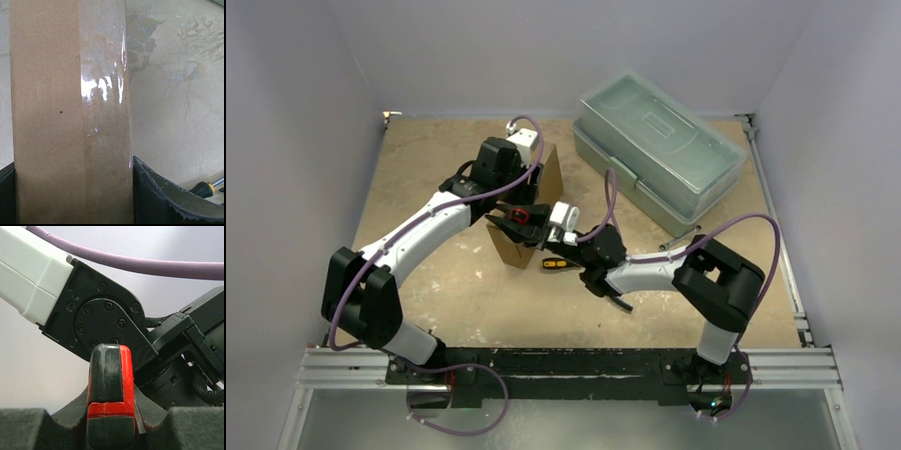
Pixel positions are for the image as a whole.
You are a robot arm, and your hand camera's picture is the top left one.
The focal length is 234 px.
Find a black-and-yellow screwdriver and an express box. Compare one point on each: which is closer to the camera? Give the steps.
Black-and-yellow screwdriver: pixel (203, 189), depth ~ 29.3 cm
Express box: pixel (69, 97), depth ~ 11.3 cm
Depths: 11.3 < 29.3
Closer: express box
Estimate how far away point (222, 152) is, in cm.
31.3
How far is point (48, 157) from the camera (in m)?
0.113
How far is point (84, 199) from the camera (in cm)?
11.2
